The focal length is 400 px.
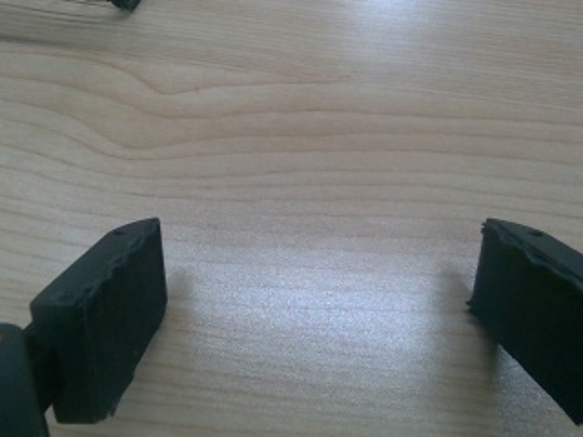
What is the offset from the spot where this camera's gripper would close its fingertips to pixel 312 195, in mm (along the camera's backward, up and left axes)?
(-7, 13, 1)

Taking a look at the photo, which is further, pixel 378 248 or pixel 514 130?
pixel 514 130

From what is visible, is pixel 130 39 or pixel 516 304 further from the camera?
pixel 130 39

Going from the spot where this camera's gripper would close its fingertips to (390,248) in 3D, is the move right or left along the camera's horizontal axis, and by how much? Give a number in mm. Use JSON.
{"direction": "right", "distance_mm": 21}

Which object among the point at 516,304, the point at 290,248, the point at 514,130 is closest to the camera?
the point at 516,304

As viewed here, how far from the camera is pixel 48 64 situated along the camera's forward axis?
0.475 feet

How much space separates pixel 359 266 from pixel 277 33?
0.100 m

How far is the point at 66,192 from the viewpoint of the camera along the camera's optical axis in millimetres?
118

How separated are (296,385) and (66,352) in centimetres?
5.3

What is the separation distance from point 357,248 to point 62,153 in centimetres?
9.7

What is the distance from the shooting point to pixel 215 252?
11.0 centimetres

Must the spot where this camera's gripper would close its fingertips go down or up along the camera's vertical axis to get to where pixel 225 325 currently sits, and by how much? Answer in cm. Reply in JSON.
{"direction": "down", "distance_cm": 2.1}

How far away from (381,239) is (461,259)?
2.2 cm

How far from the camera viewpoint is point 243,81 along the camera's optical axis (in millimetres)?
142

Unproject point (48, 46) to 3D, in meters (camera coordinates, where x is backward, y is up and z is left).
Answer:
(-0.149, 0.066, 0.093)

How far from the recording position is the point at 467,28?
156 mm

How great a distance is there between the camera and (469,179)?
0.402 feet

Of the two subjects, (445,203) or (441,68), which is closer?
(445,203)

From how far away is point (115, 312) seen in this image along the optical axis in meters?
0.068

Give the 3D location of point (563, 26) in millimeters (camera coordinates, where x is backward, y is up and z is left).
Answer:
(-157, 76, -108)

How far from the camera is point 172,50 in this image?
149mm

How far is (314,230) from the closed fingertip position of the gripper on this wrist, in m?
0.003

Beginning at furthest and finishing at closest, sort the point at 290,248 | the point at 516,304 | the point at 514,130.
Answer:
the point at 514,130 → the point at 290,248 → the point at 516,304

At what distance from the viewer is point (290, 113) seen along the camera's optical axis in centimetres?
13.5

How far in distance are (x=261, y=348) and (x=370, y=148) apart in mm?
71

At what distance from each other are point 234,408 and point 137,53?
0.423 ft

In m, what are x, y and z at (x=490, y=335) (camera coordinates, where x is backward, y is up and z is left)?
(-0.101, -0.030, -0.051)
